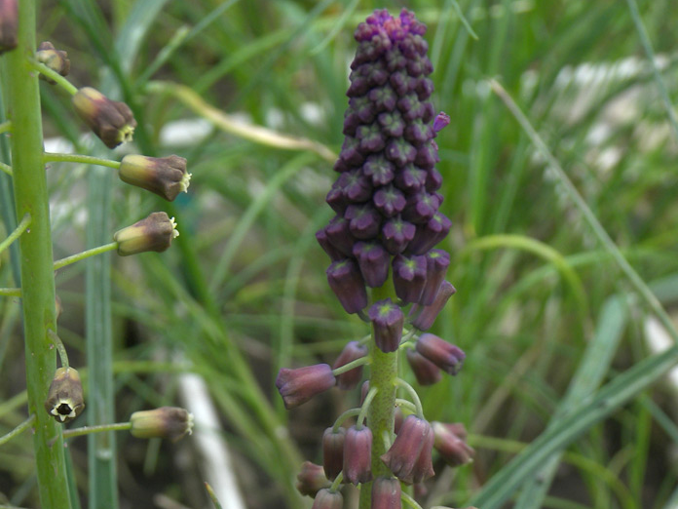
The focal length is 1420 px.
Judging by eye, the flower bud near (156,174) is 24 centimeters from the camera.
The grape hyacinth plant near (386,403) sits 26 centimeters from the camera.
Between pixel (97,319) and pixel (382,240), the lens is nearest to pixel (382,240).
